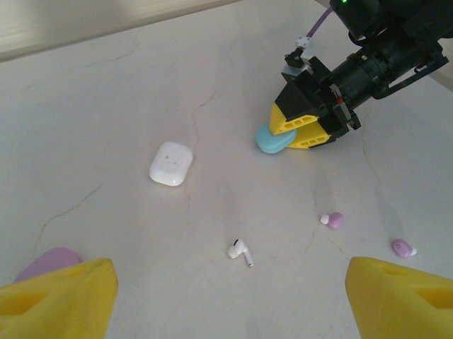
Which way should the camera turn, right or left, for the pink case near (48, 260) to leave the frame before whatever is at the centre of the current view does? right
Would the horizontal pixel coordinate of the centre be smaller than that of the pink case near (48, 260)? no
